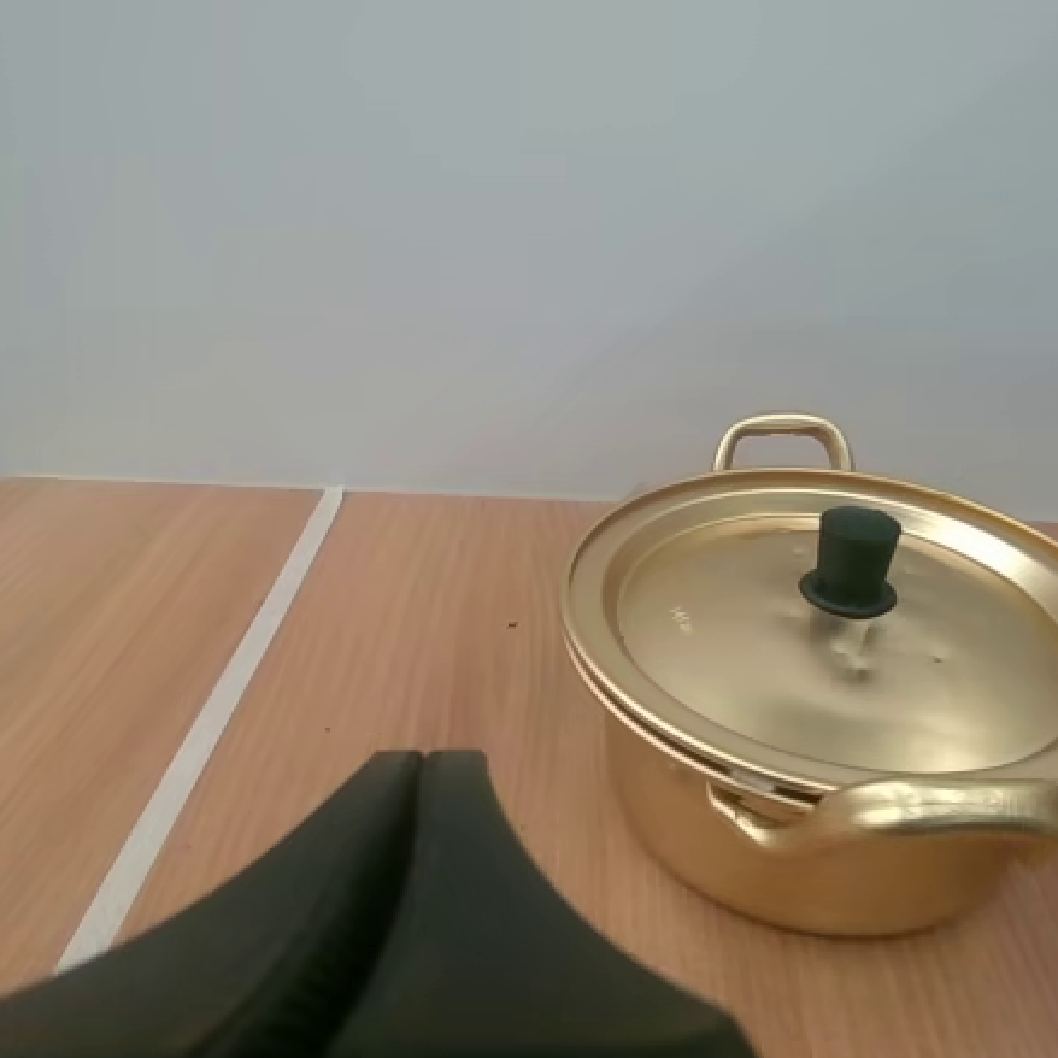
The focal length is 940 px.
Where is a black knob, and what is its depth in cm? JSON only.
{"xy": [861, 536], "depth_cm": 26.1}
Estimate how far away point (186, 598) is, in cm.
41.3
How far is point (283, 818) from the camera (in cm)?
30.3
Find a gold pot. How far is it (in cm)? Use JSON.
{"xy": [854, 724], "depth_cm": 23.6}
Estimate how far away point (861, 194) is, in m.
0.407
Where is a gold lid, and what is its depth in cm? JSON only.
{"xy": [1011, 663], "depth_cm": 26.1}
